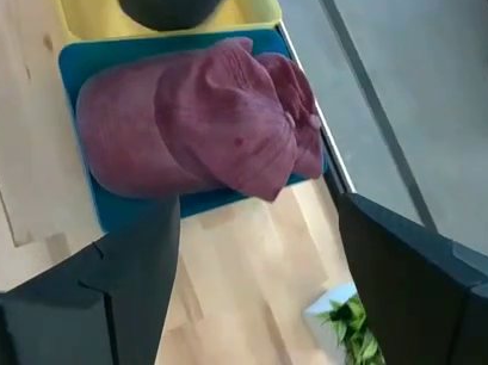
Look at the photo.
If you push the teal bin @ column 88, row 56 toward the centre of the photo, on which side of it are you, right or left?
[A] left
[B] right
A
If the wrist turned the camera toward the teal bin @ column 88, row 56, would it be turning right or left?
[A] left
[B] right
A
